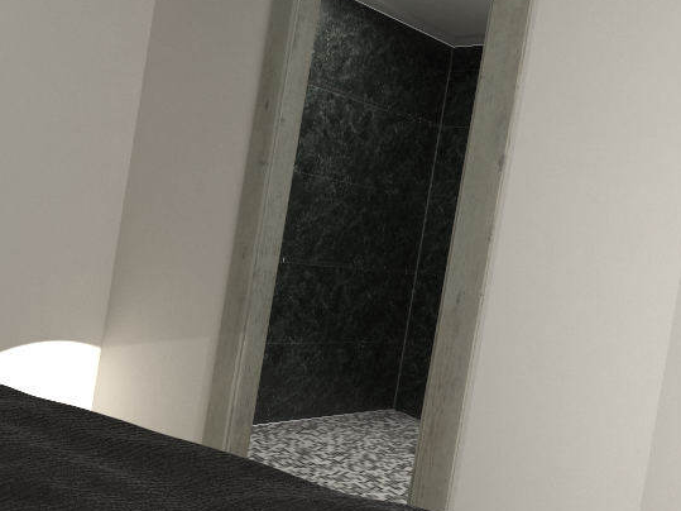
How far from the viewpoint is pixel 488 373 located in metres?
4.22

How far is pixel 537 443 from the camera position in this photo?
13.4ft

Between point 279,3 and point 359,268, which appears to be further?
point 359,268

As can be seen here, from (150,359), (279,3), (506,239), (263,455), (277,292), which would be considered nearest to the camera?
(506,239)

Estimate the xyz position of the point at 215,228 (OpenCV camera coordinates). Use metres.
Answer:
(-0.58, -0.13, 5.42)

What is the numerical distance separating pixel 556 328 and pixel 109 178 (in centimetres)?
273

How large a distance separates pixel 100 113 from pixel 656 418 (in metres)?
3.25

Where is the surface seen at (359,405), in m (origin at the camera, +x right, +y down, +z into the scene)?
(0.14, 1.09, 8.08)

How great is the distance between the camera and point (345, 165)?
748 cm

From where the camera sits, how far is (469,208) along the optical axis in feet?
14.2

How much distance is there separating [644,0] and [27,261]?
10.4ft

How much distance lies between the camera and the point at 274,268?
17.4 ft

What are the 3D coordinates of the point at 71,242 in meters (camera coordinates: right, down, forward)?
(-1.31, -0.06, 5.71)

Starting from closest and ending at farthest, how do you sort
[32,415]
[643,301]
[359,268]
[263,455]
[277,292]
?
[32,415], [643,301], [263,455], [277,292], [359,268]

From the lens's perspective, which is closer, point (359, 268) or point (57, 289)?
point (57, 289)

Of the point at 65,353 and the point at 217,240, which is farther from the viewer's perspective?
the point at 65,353

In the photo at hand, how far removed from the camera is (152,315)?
5703mm

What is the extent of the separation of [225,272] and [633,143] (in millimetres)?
2181

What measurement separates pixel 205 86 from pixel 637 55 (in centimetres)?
237

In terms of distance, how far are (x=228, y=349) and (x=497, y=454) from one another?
1582 mm

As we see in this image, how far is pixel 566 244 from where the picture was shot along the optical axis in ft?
13.3

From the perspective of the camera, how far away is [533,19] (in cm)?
421

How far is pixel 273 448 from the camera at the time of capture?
653cm
